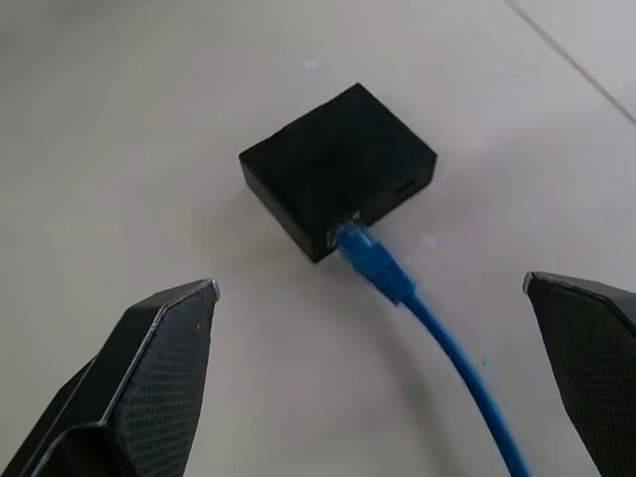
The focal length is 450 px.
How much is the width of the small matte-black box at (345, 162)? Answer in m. Around 0.06 m
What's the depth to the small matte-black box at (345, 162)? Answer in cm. Around 17 cm
